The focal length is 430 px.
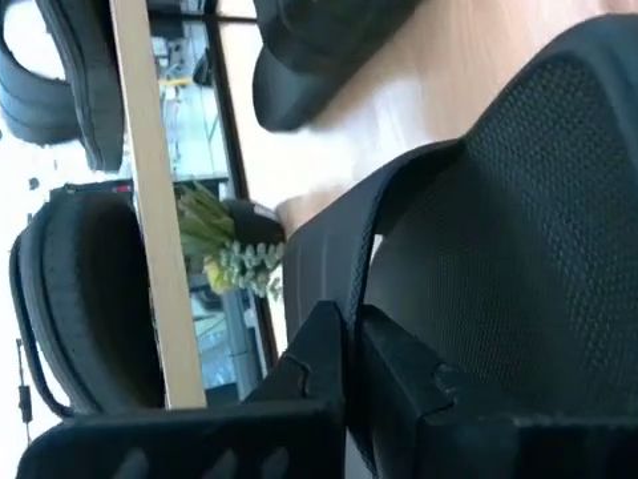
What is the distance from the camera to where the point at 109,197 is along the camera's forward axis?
160mm

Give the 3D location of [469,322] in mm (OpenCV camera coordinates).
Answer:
(44, 24, 126)

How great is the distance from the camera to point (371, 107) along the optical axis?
0.863 ft

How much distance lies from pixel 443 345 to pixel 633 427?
0.331 feet

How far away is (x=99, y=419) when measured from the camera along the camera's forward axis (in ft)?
0.114

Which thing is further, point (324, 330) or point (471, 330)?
point (471, 330)

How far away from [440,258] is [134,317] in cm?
10.7

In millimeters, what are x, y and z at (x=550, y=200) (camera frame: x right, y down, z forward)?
(56, -9, 104)

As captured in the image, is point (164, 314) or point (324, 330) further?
point (164, 314)

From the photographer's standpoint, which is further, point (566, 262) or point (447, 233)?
point (447, 233)

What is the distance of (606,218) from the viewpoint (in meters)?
0.093

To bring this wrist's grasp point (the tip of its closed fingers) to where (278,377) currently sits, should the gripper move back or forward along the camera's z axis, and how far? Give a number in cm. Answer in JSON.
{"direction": "back", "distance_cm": 4.2}

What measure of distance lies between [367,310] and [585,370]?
0.173 ft

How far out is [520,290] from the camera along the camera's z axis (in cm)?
11.2

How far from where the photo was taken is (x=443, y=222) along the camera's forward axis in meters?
0.131

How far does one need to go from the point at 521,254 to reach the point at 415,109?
5.21 inches

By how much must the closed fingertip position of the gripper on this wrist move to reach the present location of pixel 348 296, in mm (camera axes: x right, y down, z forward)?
(-1, -7, -9)

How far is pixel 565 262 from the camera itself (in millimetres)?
102

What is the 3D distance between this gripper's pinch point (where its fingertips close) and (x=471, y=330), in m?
0.040

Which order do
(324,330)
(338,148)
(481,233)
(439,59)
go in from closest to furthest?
(324,330)
(481,233)
(439,59)
(338,148)

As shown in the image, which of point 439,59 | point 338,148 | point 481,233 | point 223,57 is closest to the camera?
point 481,233

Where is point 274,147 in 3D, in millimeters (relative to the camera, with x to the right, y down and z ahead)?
(-47, -97, 452)

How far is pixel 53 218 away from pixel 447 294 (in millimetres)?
132

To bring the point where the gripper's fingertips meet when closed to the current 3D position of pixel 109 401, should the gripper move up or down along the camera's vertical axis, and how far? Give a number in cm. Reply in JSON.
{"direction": "down", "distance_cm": 3.6}

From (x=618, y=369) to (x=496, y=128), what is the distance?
0.209 ft

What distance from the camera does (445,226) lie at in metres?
0.130

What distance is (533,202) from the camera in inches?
4.22
